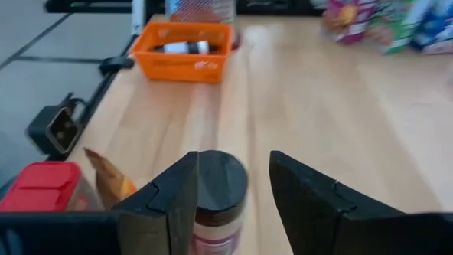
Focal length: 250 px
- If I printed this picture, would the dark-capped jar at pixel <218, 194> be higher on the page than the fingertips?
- No.
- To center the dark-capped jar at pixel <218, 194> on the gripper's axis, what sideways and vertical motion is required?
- The gripper should go 0.005 m to the left and 0.037 m down.
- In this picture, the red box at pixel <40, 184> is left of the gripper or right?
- From what I can see, left.
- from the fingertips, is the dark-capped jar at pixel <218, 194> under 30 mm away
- no
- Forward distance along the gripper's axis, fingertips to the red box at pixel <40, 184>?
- About 0.061 m, forward only.
